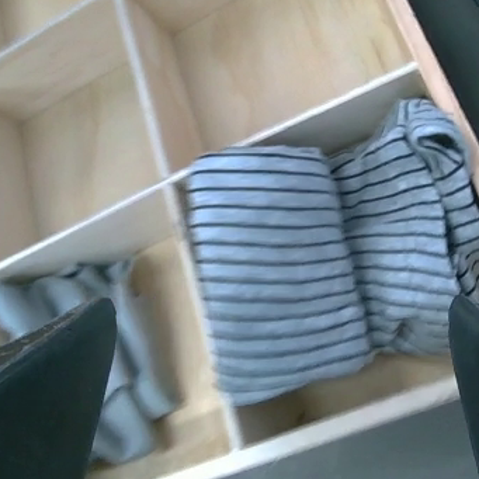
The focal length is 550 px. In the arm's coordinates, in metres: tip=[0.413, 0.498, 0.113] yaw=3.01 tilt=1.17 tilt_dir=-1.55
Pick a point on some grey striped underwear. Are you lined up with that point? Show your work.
Grey striped underwear: pixel (335, 260)
Spot straight below the gripper: (322, 327)
Offset right in the picture ~ 0.004 m
Offset up in the picture ~ 0.024 m
Picture right, in the arm's axes = (cos(yaw), sin(yaw)) = (cos(3.01), sin(3.01)) = (-0.991, 0.131)
Picture up, in the arm's axes = (-sin(yaw), cos(yaw)) = (-0.131, -0.991)
Move = offset right * picture right + offset up * picture up = 0.004 * (-0.991, 0.131) + 0.024 * (-0.131, -0.991) = (-0.007, -0.023) m
Target = tip + move = (0.413, 0.498) + (-0.007, -0.023) = (0.406, 0.475) m
Distance to move = sqrt((-0.007)**2 + (-0.023)**2) = 0.024 m
Lined up (within 0.02 m)? 0.024 >= 0.02, so no
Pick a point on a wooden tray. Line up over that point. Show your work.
Wooden tray: pixel (89, 42)
Spot straight below the gripper: (322, 327)
Offset right in the picture ~ -0.130 m
Offset up in the picture ~ 0.151 m
Picture right, in the arm's axes = (cos(yaw), sin(yaw)) = (cos(3.01), sin(3.01)) = (-0.991, 0.131)
Picture up, in the arm's axes = (-sin(yaw), cos(yaw)) = (-0.131, -0.991)
Move = offset right * picture right + offset up * picture up = -0.130 * (-0.991, 0.131) + 0.151 * (-0.131, -0.991) = (0.109, -0.167) m
Target = tip + move = (0.413, 0.498) + (0.109, -0.167) = (0.522, 0.331) m
Distance to move = sqrt(0.109**2 + (-0.167)**2) = 0.199 m
Lined up already (within 0.02 m)? 0.199 >= 0.02, so no
